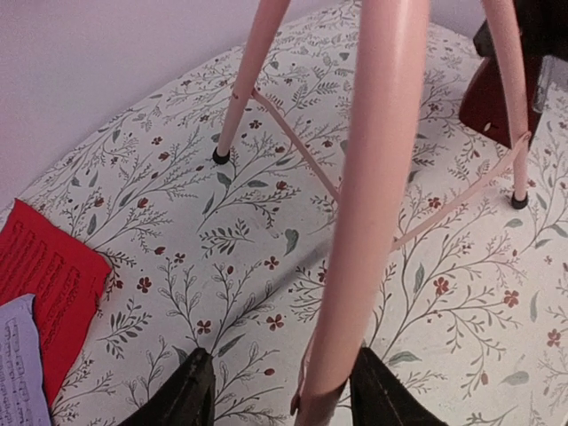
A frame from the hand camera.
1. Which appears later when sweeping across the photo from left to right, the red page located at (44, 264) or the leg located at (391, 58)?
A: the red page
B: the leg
B: the leg
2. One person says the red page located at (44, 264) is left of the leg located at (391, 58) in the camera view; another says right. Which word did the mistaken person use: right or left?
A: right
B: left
A: right
